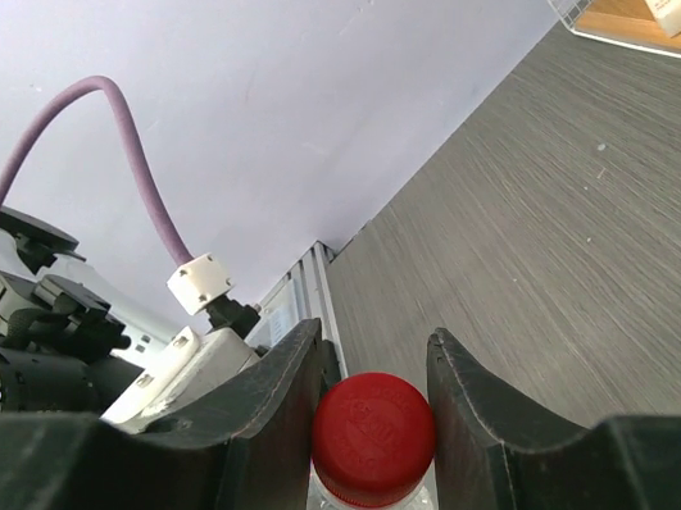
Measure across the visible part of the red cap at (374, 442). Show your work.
Actual size ≈ 3.1 cm
Edges: (374, 373), (374, 508)
Size in pixels = 508 − 373 = 135 px
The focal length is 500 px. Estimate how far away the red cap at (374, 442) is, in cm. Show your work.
Distance = focal length × actual size ÷ size in pixels = 500 × 3.1 ÷ 135 = 11.5 cm
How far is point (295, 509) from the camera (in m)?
0.105
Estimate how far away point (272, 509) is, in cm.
8.4
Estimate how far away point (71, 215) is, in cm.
68.7
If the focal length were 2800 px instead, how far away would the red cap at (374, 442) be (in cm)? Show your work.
Distance = focal length × actual size ÷ size in pixels = 2800 × 3.1 ÷ 135 = 64.3 cm
